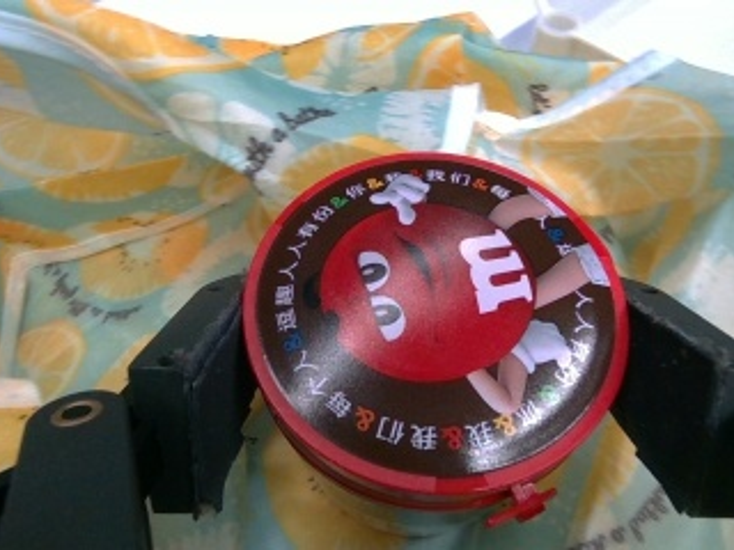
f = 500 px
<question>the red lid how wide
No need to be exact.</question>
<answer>58mm.</answer>
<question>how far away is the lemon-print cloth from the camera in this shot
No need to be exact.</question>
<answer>144mm.</answer>
